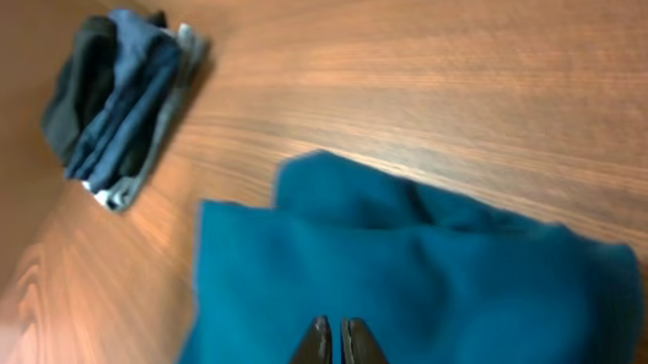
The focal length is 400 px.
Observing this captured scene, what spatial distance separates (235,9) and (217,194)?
31.2 cm

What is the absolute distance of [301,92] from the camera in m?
0.354

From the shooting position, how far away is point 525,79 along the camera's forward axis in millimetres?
204

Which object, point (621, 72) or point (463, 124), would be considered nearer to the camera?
point (621, 72)

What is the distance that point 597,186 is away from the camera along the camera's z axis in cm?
16.0

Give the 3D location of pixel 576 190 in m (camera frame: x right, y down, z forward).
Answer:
(0.109, 0.004, 0.166)

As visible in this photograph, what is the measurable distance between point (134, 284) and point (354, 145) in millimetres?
304

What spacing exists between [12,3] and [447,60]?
86.1 centimetres

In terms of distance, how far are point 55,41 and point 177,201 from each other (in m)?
0.600

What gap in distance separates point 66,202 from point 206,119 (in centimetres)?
48.7

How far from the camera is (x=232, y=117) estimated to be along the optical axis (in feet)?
1.410

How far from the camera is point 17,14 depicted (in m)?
0.769

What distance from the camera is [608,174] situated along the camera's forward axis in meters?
0.159

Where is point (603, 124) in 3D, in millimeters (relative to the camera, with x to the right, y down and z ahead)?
(123, -25, 169)

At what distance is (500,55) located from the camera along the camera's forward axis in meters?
0.221

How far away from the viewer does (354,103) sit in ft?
0.971

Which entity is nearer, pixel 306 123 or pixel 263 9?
pixel 306 123

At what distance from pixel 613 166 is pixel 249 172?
0.274 metres

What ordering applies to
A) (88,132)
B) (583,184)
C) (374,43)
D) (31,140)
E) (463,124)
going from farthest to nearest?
(31,140)
(88,132)
(374,43)
(463,124)
(583,184)

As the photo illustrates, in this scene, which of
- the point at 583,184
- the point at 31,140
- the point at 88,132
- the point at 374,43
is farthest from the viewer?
the point at 31,140

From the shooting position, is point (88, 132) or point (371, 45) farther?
point (88, 132)

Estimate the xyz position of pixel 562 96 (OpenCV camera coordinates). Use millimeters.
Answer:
(116, -42, 187)

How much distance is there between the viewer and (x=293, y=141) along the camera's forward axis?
0.330 meters
